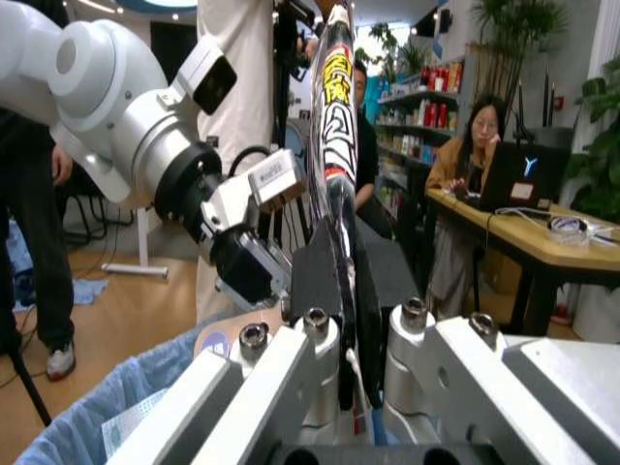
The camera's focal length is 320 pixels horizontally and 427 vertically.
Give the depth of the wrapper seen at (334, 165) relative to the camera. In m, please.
Somewhere near 0.129 meters.
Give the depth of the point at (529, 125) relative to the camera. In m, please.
Somewhere near 3.041 meters.
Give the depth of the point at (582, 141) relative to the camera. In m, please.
Somewhere near 2.286 meters.
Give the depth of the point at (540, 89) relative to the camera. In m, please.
Somewhere near 2.942 meters.
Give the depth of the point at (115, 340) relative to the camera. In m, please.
Somewhere near 1.753 meters.
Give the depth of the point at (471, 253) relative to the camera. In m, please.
Somewhere near 1.879 meters.
